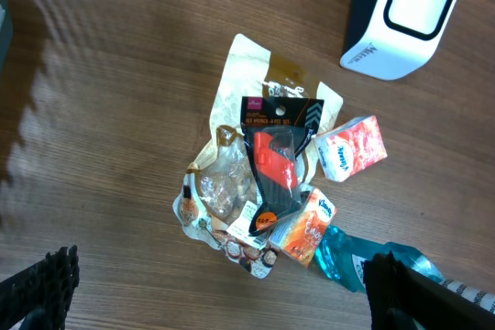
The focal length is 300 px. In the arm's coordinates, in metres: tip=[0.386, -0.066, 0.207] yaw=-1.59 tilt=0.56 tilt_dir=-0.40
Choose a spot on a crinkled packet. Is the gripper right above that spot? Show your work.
Crinkled packet: pixel (215, 203)
Where the gripper would land: (169, 210)
Error right in the image ≈ 0.042 m
Error up in the image ≈ 0.010 m
Image right, in the arm's axes = (cos(yaw), sin(yaw)) = (cos(-1.59), sin(-1.59)) = (-0.019, -1.000)
Image up, in the arm's axes = (-sin(yaw), cos(yaw)) = (1.000, -0.019)
Move = error right * image right + error up * image up = 0.042 * (-0.019, -1.000) + 0.010 * (1.000, -0.019) = (0.009, -0.042) m
Goal = tip + move = (0.386, -0.066) + (0.009, -0.042) = (0.395, -0.108) m
Distance to move = sqrt(0.009^2 + (-0.042)^2) = 0.043 m
Lined up (within 0.02 m)? 0.043 >= 0.02, so no
